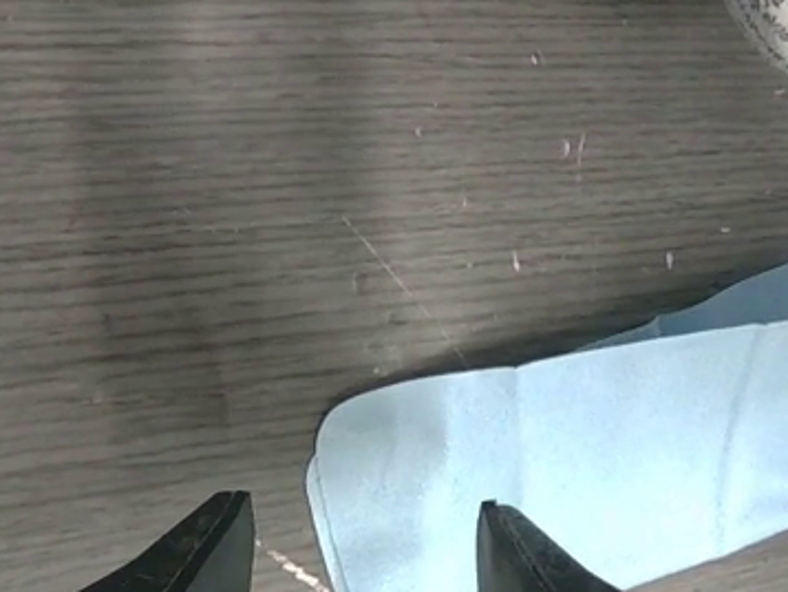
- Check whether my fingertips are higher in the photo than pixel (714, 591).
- yes
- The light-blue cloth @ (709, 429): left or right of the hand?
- right
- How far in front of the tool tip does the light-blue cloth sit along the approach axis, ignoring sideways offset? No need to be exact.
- 0.03 m
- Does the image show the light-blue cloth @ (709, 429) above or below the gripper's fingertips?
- above
